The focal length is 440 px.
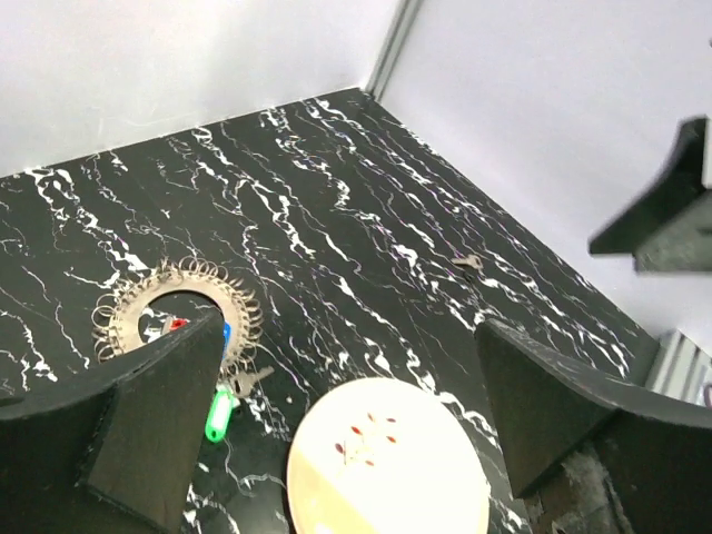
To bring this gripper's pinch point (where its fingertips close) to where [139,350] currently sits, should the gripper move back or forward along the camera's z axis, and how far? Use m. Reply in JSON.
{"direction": "back", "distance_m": 0.047}

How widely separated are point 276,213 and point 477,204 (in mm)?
372

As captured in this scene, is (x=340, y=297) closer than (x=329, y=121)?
Yes

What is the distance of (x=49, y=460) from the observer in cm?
6.4

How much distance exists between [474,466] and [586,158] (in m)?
0.539

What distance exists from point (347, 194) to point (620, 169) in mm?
442

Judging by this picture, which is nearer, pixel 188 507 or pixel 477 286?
pixel 188 507

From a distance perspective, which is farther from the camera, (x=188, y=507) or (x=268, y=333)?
(x=268, y=333)

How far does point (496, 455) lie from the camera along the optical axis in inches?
19.38

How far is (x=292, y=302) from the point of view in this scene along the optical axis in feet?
1.726

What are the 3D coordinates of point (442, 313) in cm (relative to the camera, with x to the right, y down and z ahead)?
(11.6, 5.7, 59.3)

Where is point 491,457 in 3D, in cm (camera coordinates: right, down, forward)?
(15.1, 21.2, 48.8)

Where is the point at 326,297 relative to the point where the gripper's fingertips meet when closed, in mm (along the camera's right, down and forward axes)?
(-37, 14, 397)

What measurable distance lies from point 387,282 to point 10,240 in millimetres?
435

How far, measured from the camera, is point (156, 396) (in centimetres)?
9.8

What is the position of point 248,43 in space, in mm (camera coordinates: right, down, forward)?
(-157, -328, 621)

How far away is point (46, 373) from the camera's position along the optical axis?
1.287ft

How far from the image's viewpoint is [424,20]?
0.793 m

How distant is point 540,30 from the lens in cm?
68.1

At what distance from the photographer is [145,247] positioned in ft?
1.655

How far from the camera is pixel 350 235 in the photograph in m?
0.625

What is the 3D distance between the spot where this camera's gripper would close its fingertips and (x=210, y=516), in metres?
0.316

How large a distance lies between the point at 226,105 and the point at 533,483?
697 millimetres

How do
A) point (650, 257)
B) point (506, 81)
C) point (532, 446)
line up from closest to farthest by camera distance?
1. point (532, 446)
2. point (650, 257)
3. point (506, 81)

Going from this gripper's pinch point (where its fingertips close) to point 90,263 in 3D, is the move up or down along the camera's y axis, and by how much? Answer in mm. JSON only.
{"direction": "up", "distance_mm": 28}

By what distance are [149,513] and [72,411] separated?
0.042 m

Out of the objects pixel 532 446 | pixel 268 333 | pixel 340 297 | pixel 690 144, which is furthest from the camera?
pixel 340 297
